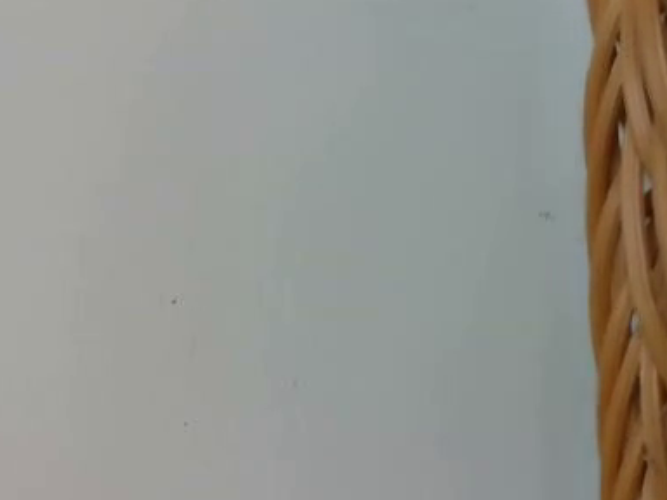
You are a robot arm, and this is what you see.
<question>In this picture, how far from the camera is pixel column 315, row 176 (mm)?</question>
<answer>302 mm</answer>
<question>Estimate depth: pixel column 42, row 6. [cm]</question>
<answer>27.5 cm</answer>
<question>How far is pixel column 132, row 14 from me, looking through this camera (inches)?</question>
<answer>11.2 in</answer>
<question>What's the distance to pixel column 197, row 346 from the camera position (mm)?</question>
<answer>276 mm</answer>
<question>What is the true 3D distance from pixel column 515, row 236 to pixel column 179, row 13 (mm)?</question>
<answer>120 mm</answer>
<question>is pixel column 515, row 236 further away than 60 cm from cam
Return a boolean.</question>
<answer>false</answer>
